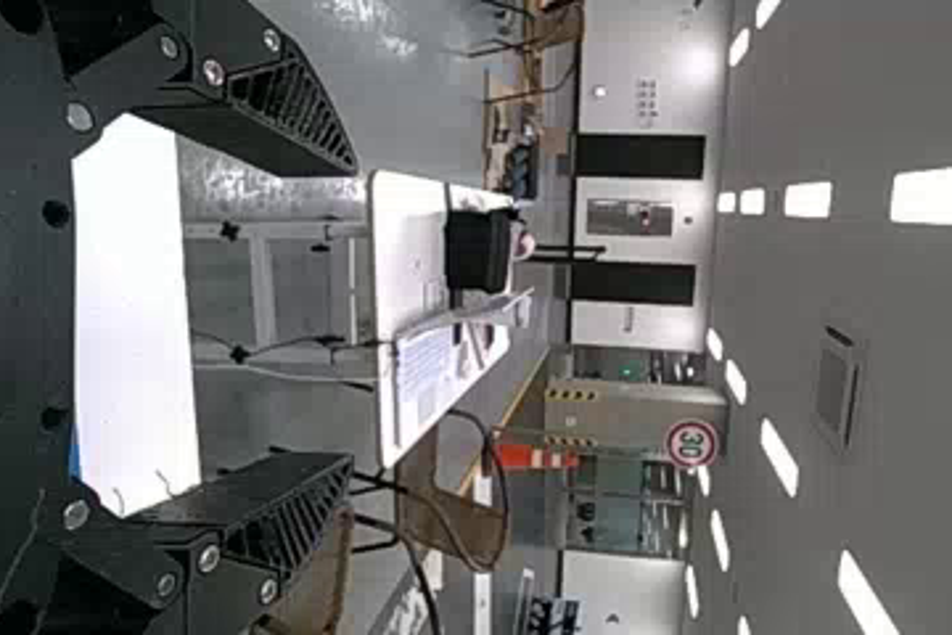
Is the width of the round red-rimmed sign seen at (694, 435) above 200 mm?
Yes

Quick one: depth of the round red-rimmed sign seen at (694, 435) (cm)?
491.9 cm

